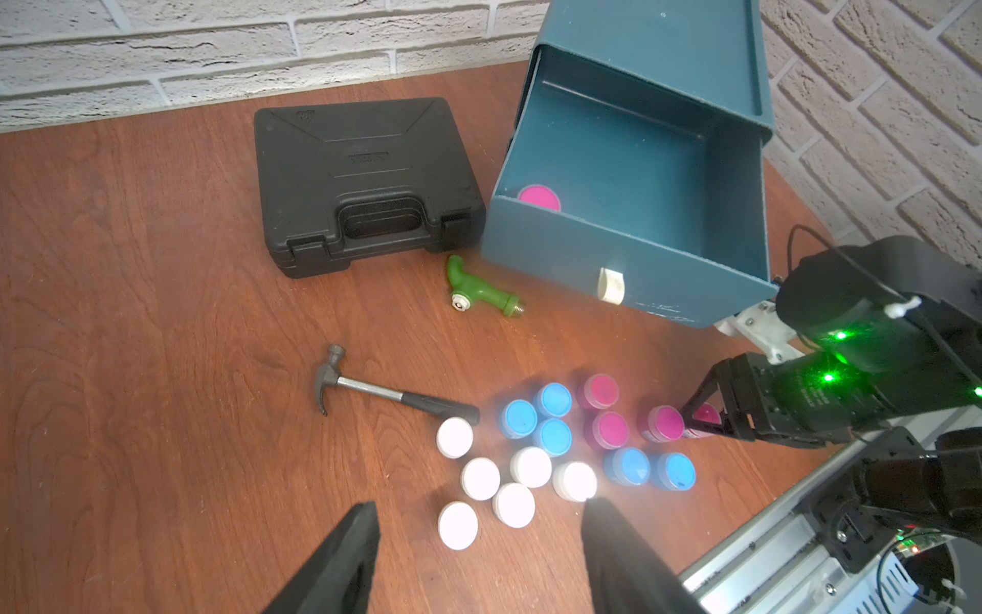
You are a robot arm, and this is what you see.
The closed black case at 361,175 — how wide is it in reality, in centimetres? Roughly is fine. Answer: I'd say 23 centimetres.
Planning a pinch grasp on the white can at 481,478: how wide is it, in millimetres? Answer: Roughly 36 millimetres.
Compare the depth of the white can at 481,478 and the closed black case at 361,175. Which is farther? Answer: the closed black case
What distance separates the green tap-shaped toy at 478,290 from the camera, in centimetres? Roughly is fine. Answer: It's 40 centimetres away.
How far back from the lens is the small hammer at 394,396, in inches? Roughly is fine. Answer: That's 14 inches.
